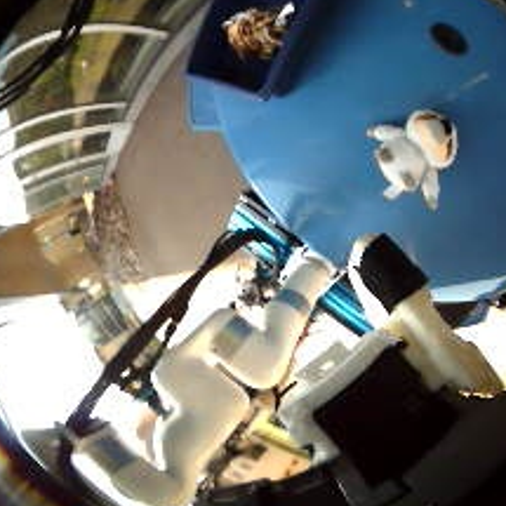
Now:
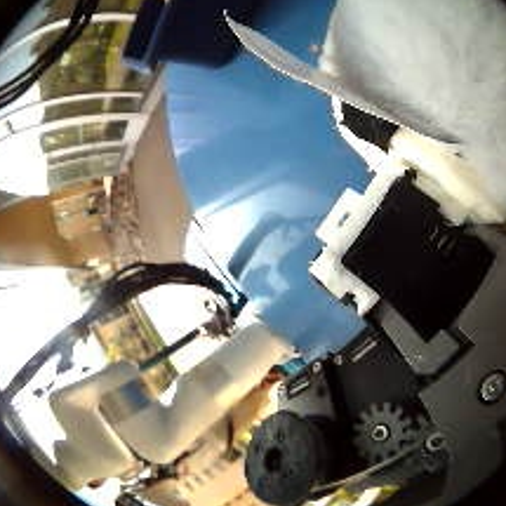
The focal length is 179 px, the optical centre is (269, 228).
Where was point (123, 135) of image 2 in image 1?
[105, 147]
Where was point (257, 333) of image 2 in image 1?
[308, 268]
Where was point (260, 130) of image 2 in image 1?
[313, 137]
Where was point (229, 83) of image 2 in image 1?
[287, 108]
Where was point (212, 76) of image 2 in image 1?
[271, 100]
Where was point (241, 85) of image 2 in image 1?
[297, 111]
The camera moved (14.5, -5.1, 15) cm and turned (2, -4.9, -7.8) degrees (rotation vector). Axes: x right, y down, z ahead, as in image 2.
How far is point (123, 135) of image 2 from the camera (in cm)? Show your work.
In image 1: (105, 147)
Lens distortion: too large to triangulate
Estimated depth ~ 231.7 cm
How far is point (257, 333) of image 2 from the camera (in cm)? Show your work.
In image 1: (308, 268)
Lens distortion: too large to triangulate
Estimated depth ~ 29.4 cm
